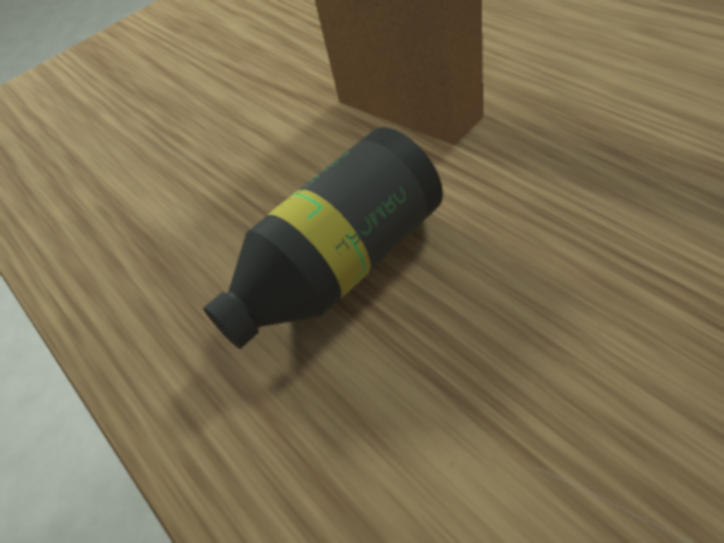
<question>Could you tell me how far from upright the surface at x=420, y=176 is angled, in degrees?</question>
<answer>34 deg</answer>
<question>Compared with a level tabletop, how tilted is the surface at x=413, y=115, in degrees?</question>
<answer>90 deg</answer>
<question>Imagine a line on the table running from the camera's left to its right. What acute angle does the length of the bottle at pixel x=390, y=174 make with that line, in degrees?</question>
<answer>46 deg</answer>
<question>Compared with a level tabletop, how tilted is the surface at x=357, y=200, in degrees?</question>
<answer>31 deg</answer>
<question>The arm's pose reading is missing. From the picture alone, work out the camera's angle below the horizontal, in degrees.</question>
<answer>50 deg</answer>
